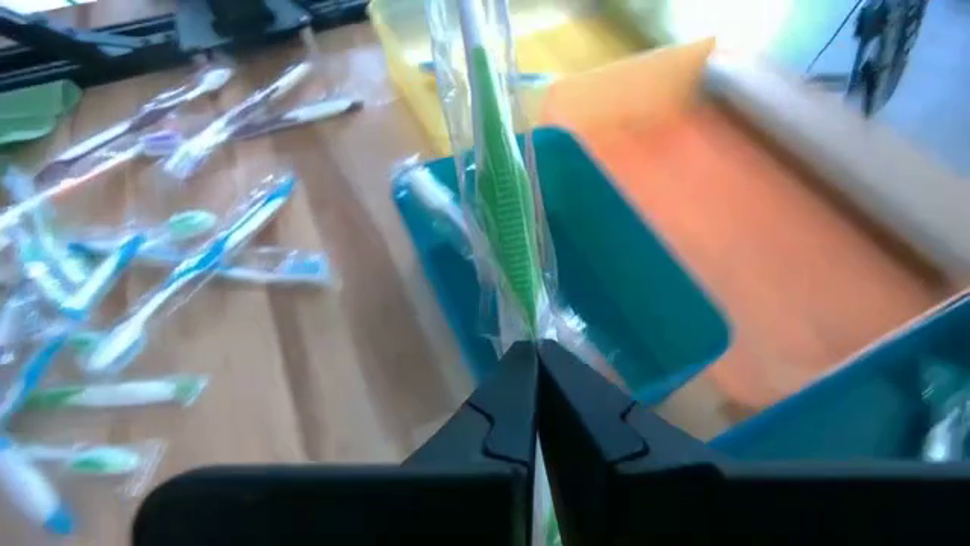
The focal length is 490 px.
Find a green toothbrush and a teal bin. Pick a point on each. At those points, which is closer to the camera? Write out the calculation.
Green toothbrush: pixel (503, 184), depth ≈ 10.7 cm
Teal bin: pixel (628, 288), depth ≈ 30.8 cm
Compare the depths: 10.7 < 30.8
Closer to the camera: green toothbrush
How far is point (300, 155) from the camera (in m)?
0.411
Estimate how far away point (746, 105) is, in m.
0.407
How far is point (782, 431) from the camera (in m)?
0.257
